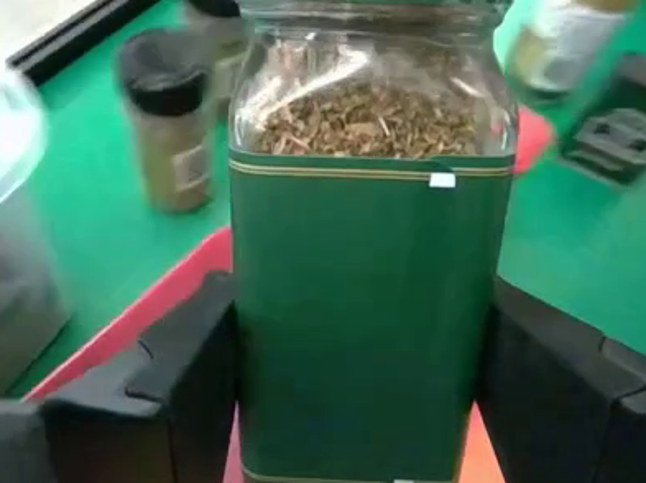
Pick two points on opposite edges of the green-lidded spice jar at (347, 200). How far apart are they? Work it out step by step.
True size ≈ 4.1 cm
Edge pixels: (232, 200), (507, 200)
Size in pixels = 507 − 232 = 275 px
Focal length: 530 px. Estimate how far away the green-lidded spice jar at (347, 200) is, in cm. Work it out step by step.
Depth = focal length × true size / size in pixels = 530 × 4.1 / 275 = 7.9 cm
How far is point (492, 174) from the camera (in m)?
0.076
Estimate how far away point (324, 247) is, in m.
0.079
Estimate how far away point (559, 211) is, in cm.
36.2
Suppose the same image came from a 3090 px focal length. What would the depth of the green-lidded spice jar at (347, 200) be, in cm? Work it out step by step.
Depth = focal length × true size / size in pixels = 3090 × 4.1 / 275 = 46.1 cm
